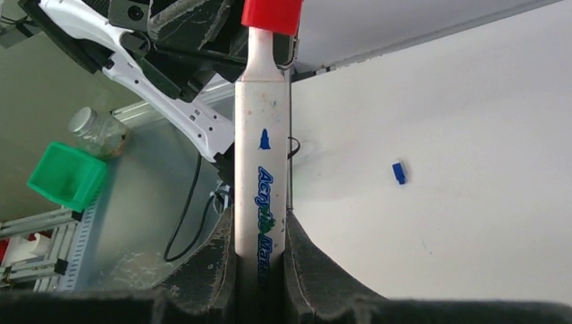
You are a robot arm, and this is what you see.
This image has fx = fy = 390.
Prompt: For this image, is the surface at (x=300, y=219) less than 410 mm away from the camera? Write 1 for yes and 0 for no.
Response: 0

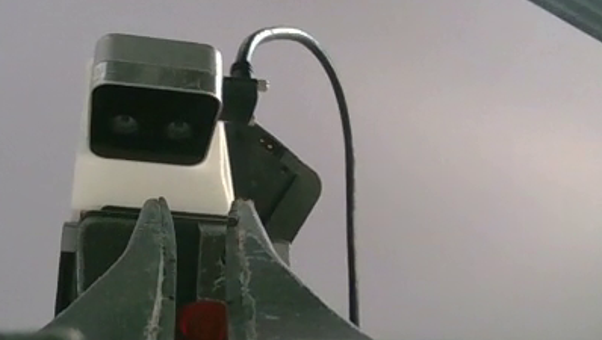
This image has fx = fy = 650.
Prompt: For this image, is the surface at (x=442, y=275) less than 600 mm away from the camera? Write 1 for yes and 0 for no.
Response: 0

